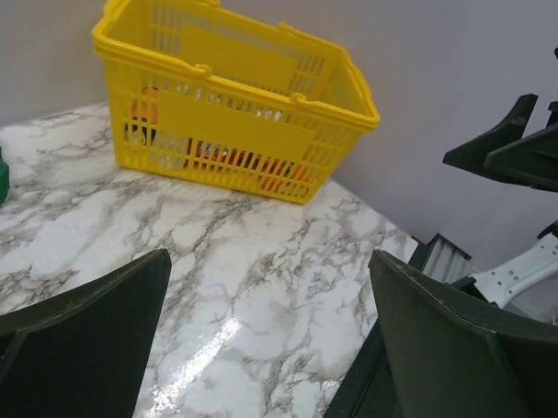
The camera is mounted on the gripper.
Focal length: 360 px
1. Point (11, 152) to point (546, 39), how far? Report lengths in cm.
90.5 centimeters
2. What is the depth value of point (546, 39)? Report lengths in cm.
58.3 centimeters
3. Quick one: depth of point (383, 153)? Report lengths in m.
0.827 meters
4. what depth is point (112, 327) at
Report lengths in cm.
10.2 centimeters
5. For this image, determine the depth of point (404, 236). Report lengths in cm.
80.8 centimeters
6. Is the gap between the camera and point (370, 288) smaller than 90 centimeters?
yes
